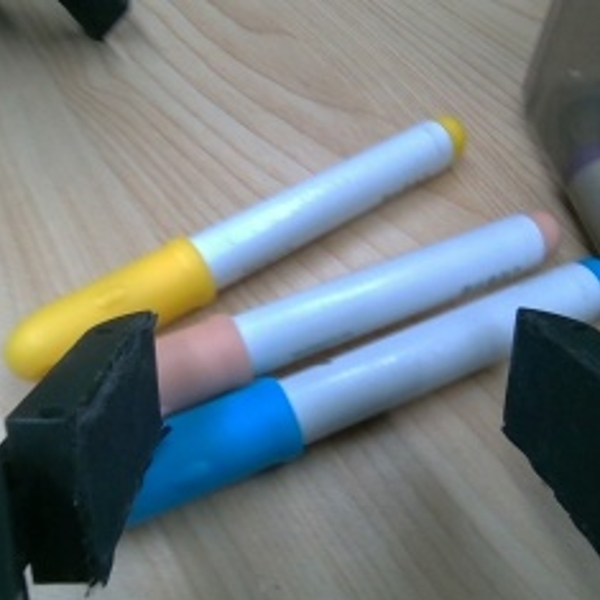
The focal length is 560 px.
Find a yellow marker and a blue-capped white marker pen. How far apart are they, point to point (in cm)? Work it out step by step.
Yellow marker: at (172, 282), depth ~ 12.5 cm
Blue-capped white marker pen: at (246, 430), depth ~ 10.7 cm
Difference in the image plane ~ 3.4 cm
Depth difference = 12.5 - 10.7 = 1.8 cm
Total distance = sqrt(difference in the image plane**2 + depth difference**2) = sqrt(3.4**2 + 1.8**2) = 3.8 cm
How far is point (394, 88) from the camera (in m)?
0.189
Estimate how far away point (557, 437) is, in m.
0.082
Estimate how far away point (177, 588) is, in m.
0.105
